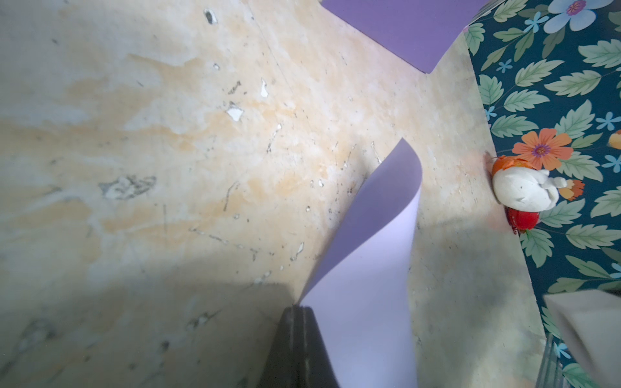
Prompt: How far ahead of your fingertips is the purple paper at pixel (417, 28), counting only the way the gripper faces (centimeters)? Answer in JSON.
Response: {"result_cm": 21.5}

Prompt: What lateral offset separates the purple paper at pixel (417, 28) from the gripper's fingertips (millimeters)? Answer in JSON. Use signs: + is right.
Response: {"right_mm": 125}

